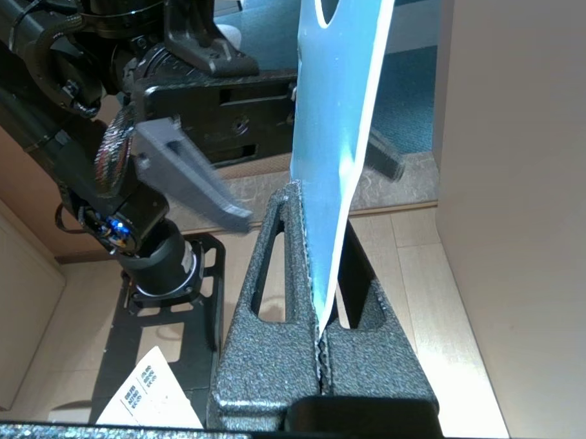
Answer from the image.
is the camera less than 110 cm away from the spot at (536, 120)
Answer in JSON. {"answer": true}
